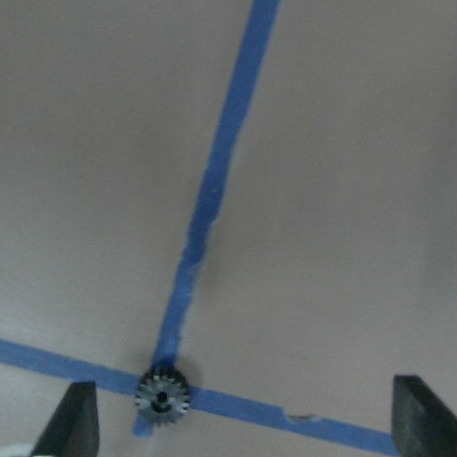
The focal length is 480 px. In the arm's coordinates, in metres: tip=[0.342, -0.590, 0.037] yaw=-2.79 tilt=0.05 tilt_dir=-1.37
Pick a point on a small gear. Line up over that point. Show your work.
Small gear: at (163, 391)
Going straight down, the gripper lands at: (234, 346)
Gap right in the picture ≈ -0.030 m
Gap up in the picture ≈ -0.019 m
Picture right, in the arm's axes = (cos(yaw), sin(yaw)) = (cos(-2.79), sin(-2.79)) = (-0.939, -0.344)
Picture up, in the arm's axes = (-sin(yaw), cos(yaw)) = (0.344, -0.939)
Move = gap right · picture right + gap up · picture up = -0.030 · (-0.939, -0.344) + (-0.019) · (0.344, -0.939) = (0.022, 0.028) m
New position = tip + move = (0.342, -0.590) + (0.022, 0.028) = (0.364, -0.562) m
Length of the move = √(0.022² + 0.028²) = 0.036 m
Lined up already (within 0.02 m)? 0.036 ≥ 0.02, so no
